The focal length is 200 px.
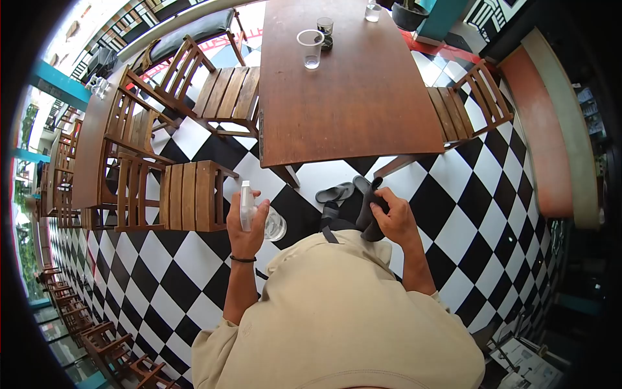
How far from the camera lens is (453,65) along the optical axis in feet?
5.52

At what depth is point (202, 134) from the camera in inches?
59.88

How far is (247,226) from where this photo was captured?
337 mm

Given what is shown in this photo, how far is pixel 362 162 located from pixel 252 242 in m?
1.40

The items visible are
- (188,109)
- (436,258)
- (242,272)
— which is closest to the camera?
(242,272)

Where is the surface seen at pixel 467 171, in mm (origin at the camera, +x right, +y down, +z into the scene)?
(1414, -209, 1431)

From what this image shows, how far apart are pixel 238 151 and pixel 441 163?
5.585ft

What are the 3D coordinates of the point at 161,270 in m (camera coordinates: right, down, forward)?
(-1.408, 0.702, 1.339)

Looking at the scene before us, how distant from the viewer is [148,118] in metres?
1.04

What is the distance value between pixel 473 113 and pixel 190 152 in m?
2.74

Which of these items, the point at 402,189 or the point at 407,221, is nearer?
the point at 407,221

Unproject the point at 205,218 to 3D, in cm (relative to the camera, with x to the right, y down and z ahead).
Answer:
(-59.6, 13.1, 97.4)

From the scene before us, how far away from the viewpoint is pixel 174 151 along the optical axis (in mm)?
1504

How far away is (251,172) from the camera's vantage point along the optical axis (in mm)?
1424

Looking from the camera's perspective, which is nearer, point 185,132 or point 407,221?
point 407,221

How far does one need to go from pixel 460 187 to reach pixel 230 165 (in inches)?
79.15

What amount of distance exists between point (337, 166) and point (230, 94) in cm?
89.1

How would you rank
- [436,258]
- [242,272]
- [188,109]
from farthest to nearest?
[436,258], [188,109], [242,272]

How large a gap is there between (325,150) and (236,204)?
1.230 ft

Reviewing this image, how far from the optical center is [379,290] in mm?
256

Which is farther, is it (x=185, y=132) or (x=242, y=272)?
(x=185, y=132)

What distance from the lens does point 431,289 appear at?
33.5 centimetres

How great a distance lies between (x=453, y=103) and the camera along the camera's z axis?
3.373 ft
